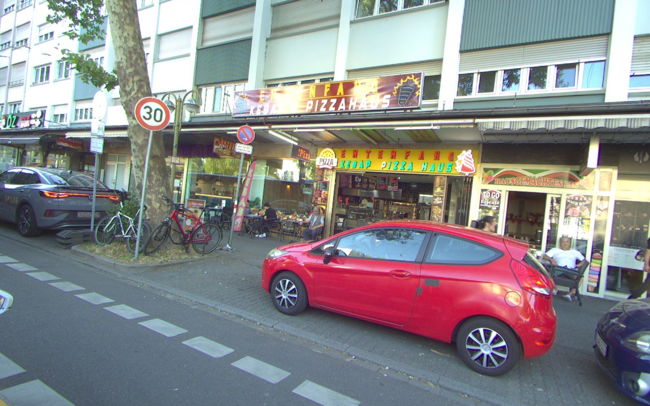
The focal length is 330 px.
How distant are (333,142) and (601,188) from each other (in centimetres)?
711

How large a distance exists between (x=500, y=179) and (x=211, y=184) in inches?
695

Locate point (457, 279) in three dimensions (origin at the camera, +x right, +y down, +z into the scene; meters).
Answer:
(1.41, 0.70, 3.62)

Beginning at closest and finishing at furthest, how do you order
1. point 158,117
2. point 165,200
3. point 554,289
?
point 554,289, point 158,117, point 165,200

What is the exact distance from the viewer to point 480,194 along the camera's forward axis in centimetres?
881

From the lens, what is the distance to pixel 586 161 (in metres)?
7.15

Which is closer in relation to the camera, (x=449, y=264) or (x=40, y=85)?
(x=449, y=264)

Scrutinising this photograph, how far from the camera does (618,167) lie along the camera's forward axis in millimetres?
7450

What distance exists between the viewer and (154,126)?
6203mm

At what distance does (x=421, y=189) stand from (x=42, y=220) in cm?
1341

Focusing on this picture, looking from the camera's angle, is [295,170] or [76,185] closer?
[76,185]

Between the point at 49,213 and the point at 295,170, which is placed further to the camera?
the point at 295,170

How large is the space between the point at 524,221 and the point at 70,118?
24361mm

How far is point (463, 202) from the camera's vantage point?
1062 centimetres

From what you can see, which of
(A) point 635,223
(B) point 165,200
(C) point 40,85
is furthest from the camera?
(C) point 40,85

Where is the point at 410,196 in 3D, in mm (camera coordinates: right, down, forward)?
(3928, -704, 15665)

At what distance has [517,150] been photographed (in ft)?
27.5

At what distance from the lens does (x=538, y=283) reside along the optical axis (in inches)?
134

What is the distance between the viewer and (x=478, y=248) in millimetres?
3755

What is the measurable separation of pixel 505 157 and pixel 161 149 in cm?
798

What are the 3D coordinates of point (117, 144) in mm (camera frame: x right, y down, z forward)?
(-9978, -3128, 15994)

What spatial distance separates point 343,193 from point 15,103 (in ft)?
85.4

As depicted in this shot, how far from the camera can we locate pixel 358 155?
415 inches
